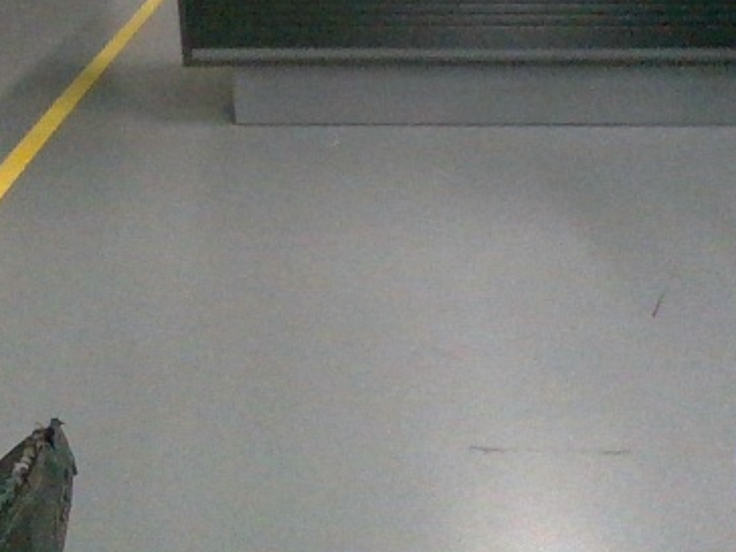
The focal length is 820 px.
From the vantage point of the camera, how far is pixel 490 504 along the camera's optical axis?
2.708 ft

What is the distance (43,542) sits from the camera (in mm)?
88

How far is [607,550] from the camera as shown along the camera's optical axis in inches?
31.17

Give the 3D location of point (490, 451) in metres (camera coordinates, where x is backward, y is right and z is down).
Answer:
(-0.885, 0.130, 0.189)

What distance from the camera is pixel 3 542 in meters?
0.079

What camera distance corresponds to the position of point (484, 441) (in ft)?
2.952

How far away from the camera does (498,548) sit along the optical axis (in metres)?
0.789

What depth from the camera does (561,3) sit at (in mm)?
1608

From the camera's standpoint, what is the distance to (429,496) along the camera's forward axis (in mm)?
837

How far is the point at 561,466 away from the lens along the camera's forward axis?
0.871m
